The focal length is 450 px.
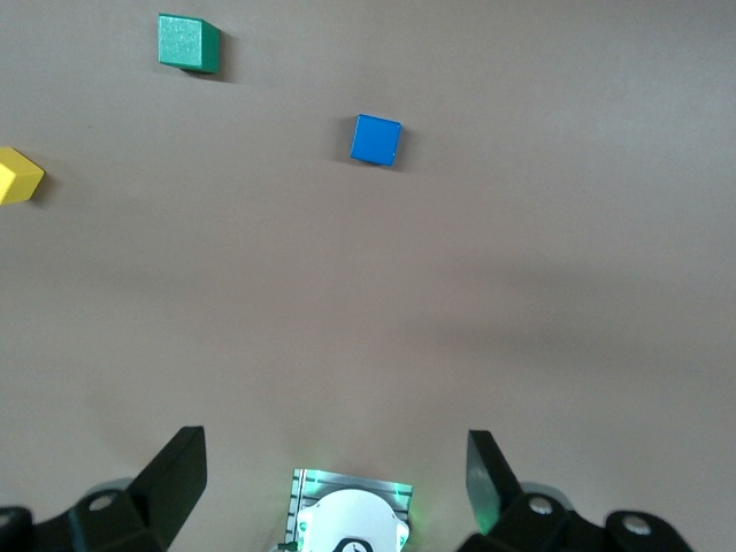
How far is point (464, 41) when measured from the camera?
518 millimetres

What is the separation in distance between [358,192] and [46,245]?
434 millimetres

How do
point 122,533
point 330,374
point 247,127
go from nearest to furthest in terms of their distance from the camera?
point 122,533
point 247,127
point 330,374

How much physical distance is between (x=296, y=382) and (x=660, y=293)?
0.530 meters

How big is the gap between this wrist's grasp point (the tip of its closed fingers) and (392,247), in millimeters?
445

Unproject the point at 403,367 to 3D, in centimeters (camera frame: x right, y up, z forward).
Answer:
(4.7, -13.1, 65.1)

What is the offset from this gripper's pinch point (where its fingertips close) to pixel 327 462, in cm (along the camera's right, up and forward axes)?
(-5.9, -23.5, 54.4)

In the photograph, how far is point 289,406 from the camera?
0.676m

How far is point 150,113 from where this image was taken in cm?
54.8

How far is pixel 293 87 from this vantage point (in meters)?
0.537

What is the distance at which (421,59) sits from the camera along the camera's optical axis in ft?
1.720

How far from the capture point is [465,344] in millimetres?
637

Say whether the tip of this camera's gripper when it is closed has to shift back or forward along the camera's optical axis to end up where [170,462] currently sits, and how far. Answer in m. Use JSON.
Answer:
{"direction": "back", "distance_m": 0.039}

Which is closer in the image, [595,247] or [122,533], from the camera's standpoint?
[122,533]

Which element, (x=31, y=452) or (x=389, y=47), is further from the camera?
(x=31, y=452)

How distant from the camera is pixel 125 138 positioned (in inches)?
21.95

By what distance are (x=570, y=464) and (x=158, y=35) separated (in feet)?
2.659

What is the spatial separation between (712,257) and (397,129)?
458 millimetres

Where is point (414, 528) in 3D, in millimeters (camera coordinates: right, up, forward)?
(74, -423, 746)

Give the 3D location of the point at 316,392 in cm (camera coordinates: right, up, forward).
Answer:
(-8.1, -17.2, 66.7)

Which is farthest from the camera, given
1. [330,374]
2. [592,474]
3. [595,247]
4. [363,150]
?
[592,474]

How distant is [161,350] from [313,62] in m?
0.451

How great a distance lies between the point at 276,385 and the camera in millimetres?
664

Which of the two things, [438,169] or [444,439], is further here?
[444,439]

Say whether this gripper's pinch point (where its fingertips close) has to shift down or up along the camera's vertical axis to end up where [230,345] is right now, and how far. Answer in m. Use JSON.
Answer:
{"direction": "down", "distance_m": 0.039}

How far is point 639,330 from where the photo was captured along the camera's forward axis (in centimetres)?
62.5

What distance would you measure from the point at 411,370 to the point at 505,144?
33.7 centimetres
